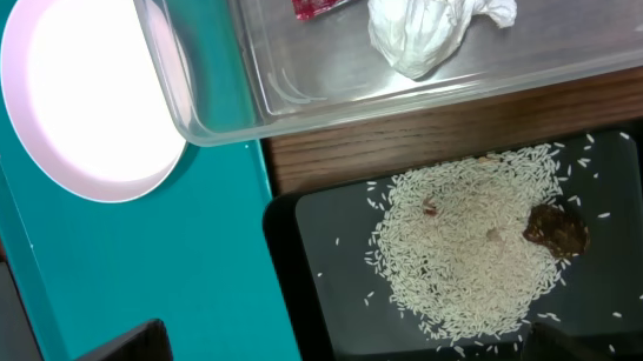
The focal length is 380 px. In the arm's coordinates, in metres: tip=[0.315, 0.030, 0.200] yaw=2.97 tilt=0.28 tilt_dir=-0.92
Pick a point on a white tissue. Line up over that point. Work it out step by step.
White tissue: at (419, 22)
Where the gripper would land: (402, 185)
Offset right in the image ≈ 0.009 m
Offset up in the image ≈ 0.104 m
Image right, in the arm's axes = (cos(yaw), sin(yaw)) = (cos(2.97), sin(2.97)) = (-0.985, 0.171)
Image up, in the arm's axes = (-sin(yaw), cos(yaw)) = (-0.171, -0.985)
Move = offset right · image right + offset up · image up = 0.009 · (-0.985, 0.171) + 0.104 · (-0.171, -0.985) = (-0.027, -0.101) m
Target = tip + move = (0.315, 0.030) + (-0.027, -0.101) = (0.288, -0.071) m
Distance to move = √((-0.027)² + (-0.101)²) = 0.105 m
Already lined up (within 0.02 m)? 0.105 ≥ 0.02, so no
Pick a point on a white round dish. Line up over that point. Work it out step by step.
White round dish: at (103, 140)
Where the gripper would land: (402, 185)
Offset right in the image ≈ -0.268 m
Offset up in the image ≈ 0.028 m
Image right, in the arm's axes = (cos(yaw), sin(yaw)) = (cos(2.97), sin(2.97)) = (-0.985, 0.171)
Image up, in the arm's axes = (-sin(yaw), cos(yaw)) = (-0.171, -0.985)
Move = offset right · image right + offset up · image up = -0.268 · (-0.985, 0.171) + 0.028 · (-0.171, -0.985) = (0.259, -0.073) m
Target = tip + move = (0.315, 0.030) + (0.259, -0.073) = (0.574, -0.043) m
Distance to move = √(0.259² + (-0.073)²) = 0.269 m
Already lined up (within 0.02 m)? 0.269 ≥ 0.02, so no
